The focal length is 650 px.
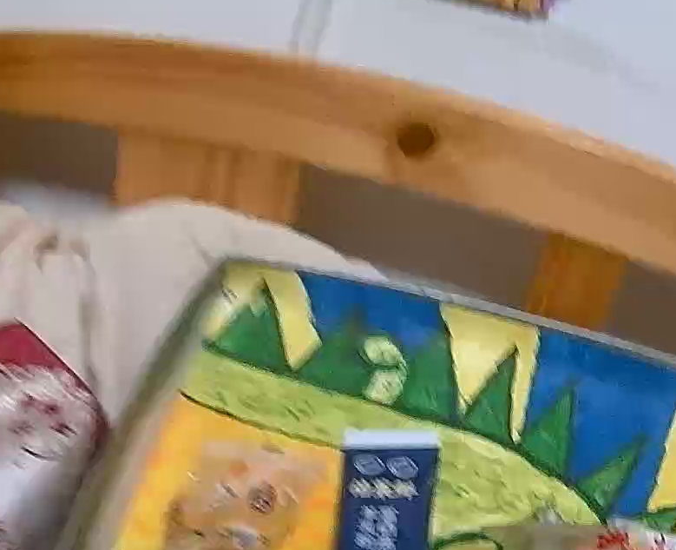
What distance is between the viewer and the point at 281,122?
34.9 centimetres

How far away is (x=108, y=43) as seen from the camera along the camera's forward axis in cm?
36.1

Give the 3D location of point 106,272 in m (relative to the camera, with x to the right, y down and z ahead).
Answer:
(-0.118, -0.006, 0.313)

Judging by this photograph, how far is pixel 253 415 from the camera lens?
0.295 metres

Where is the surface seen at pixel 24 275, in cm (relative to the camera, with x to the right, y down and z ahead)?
(-15.7, -0.8, 29.5)

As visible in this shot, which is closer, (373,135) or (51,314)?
(51,314)

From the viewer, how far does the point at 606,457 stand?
29.4 centimetres

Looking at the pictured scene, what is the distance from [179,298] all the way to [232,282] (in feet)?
0.109

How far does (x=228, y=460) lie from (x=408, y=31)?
27.1 centimetres

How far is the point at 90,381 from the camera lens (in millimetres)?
265

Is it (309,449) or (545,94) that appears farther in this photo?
(545,94)

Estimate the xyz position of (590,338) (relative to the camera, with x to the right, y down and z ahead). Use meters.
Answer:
(0.131, 0.031, 0.317)

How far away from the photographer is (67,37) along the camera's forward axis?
0.368 metres

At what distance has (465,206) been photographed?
1.127ft

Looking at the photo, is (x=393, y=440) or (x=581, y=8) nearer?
(x=393, y=440)

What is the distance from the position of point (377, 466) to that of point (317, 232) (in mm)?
148

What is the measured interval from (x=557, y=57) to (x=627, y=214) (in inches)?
4.52

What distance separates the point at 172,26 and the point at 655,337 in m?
0.370

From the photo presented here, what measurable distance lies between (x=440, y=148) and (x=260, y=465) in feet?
0.598

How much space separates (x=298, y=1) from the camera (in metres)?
0.390

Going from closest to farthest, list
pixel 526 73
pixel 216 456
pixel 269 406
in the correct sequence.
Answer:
pixel 216 456 < pixel 269 406 < pixel 526 73

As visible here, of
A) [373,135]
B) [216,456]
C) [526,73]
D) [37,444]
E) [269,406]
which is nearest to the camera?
[37,444]

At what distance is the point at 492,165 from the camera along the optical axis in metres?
0.327
